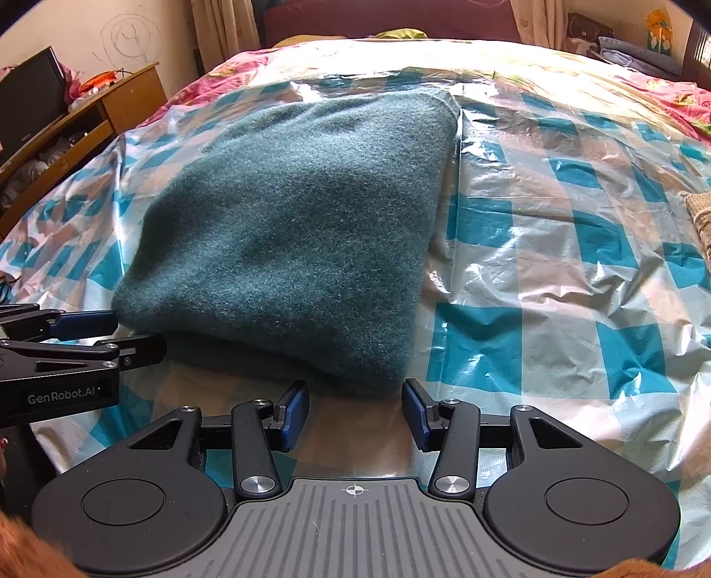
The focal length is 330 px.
The surface at (537, 217) and the surface at (181, 243) sit about 26.8 cm from each other.
In this photo, of the surface at (169, 204) and the surface at (237, 448), the one closer to the camera is the surface at (237, 448).
Of the surface at (481, 182) and the surface at (493, 135), the one with the larger depth is the surface at (493, 135).
Of the surface at (537, 217) and the surface at (181, 243), the more remote from the camera is the surface at (537, 217).
Measured in 3D, the distance from the surface at (237, 448) to the surface at (481, 182) is 27.5 cm.
The surface at (191, 220) has a depth from the camera of 20.8 cm.
